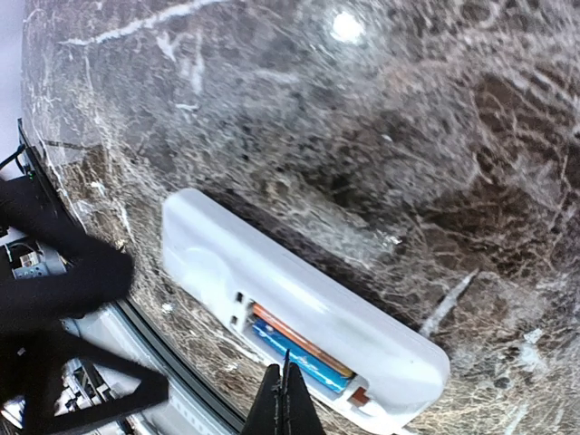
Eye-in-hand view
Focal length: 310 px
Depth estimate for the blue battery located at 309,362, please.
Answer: 101 mm
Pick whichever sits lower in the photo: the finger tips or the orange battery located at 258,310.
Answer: the finger tips
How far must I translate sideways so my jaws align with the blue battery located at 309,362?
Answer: 9 mm to the right
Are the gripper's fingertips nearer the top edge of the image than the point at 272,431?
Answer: yes
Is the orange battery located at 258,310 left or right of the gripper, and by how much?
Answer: 9 mm to the left
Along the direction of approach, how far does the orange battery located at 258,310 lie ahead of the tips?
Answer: 22 mm
